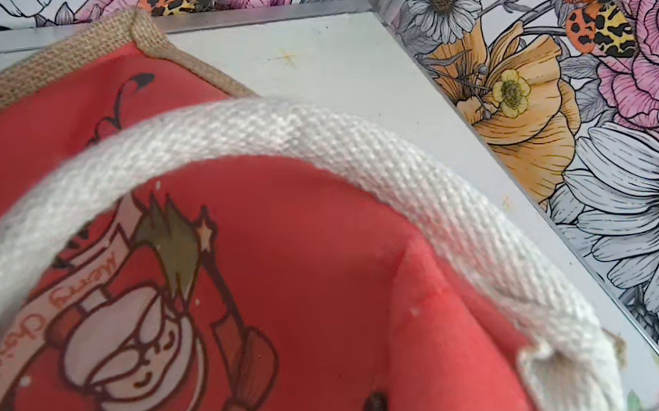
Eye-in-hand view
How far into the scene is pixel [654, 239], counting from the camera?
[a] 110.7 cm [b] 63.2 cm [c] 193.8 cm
[b] 63.2 cm
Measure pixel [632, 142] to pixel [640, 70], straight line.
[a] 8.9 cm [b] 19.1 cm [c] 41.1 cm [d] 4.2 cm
[a] 8.9 cm
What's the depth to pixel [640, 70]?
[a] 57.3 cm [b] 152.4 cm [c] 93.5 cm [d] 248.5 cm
[a] 57.3 cm
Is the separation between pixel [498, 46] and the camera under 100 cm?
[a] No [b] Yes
[b] Yes
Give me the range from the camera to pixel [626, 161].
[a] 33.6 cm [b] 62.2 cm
[b] 62.2 cm
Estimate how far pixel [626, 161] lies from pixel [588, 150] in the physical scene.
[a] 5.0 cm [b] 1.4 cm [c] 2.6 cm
[a] 5.0 cm
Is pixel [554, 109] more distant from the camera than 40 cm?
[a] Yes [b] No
[a] Yes
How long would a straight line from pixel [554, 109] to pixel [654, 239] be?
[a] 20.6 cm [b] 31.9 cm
[a] 20.6 cm
